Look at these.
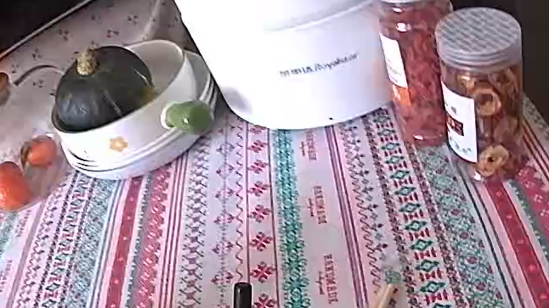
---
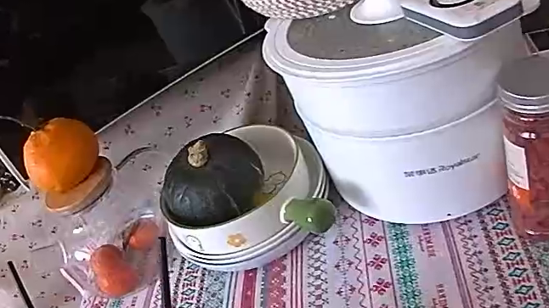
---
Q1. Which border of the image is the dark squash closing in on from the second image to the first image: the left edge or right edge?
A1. left edge

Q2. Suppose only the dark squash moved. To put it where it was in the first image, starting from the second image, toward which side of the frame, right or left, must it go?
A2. left

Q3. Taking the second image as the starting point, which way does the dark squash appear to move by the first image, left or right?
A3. left

